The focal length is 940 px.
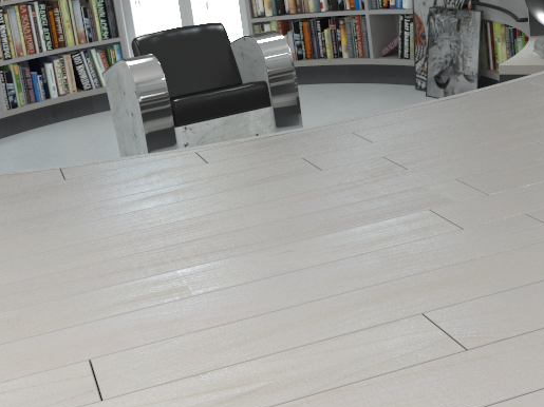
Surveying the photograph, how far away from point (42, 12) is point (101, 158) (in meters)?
1.56

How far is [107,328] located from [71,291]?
19cm

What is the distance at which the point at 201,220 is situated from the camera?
1.92 m

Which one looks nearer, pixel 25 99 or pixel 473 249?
pixel 473 249

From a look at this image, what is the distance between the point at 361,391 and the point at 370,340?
0.14 meters

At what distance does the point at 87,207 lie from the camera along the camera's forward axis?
6.94 ft

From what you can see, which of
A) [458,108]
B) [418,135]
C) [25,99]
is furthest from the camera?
[25,99]

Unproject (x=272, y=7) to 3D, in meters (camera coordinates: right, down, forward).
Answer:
(0.00, -1.40, 6.61)

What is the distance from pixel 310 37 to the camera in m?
6.60

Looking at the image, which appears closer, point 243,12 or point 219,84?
point 219,84

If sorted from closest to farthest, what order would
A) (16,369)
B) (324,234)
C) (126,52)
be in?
1. (16,369)
2. (324,234)
3. (126,52)

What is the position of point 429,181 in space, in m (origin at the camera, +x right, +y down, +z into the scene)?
(0.33, -0.05, 1.97)

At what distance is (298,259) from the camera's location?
1.65m

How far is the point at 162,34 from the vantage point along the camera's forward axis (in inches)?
195

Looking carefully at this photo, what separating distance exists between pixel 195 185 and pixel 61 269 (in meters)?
0.49

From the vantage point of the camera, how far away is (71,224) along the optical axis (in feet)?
6.60

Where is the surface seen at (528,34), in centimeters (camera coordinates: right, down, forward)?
(126, -83, 457)

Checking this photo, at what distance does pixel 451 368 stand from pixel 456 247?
412 millimetres

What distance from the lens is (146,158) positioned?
2.46m

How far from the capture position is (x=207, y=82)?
493 cm

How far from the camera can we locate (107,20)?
6630 mm

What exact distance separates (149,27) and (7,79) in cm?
2535
